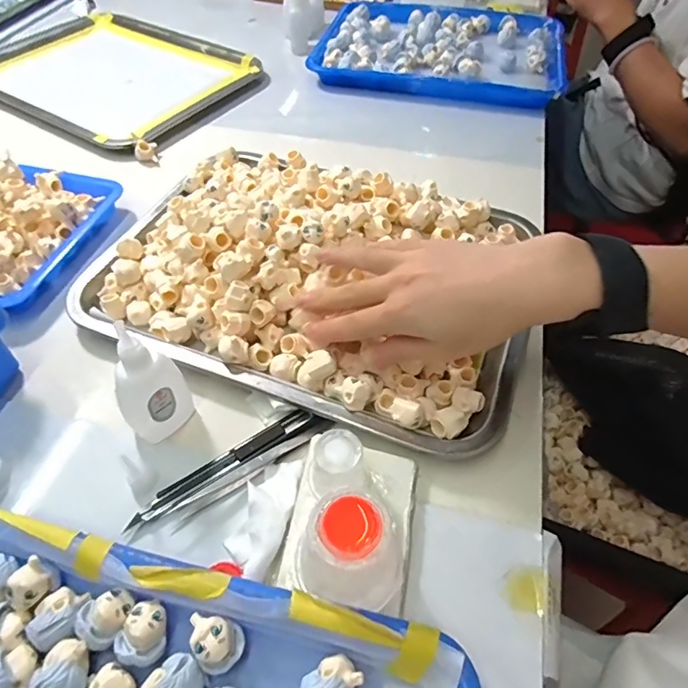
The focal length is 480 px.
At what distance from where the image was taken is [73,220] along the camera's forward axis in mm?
445

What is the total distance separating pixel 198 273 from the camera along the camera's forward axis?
1.221ft

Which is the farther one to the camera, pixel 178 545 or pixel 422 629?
pixel 178 545

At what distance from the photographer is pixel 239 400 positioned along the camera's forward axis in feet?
1.143

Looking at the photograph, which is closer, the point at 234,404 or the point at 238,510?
the point at 238,510

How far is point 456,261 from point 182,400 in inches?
7.94

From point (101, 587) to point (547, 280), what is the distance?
290 mm

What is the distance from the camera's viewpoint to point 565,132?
2.689 feet

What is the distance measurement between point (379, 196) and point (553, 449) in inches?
12.99

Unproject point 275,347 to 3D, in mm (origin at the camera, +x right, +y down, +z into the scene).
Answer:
(-52, 2, 367)

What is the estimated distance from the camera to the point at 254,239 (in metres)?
0.372

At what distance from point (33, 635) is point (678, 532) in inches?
21.50

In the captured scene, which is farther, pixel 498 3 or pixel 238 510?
pixel 498 3

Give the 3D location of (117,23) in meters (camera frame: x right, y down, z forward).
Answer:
(-0.348, -0.492, 0.740)

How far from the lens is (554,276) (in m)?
0.253

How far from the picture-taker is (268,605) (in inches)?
9.55

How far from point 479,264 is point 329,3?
2.369 feet

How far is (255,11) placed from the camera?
793mm

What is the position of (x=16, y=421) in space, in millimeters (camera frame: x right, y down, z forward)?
(-229, 54, 338)

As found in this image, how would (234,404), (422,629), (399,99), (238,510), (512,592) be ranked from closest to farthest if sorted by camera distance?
(422,629) → (512,592) → (238,510) → (234,404) → (399,99)

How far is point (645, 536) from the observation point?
0.475 metres

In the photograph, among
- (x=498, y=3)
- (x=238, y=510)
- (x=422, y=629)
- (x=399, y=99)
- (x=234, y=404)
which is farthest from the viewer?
(x=498, y=3)

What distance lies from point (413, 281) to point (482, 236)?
18.6 centimetres
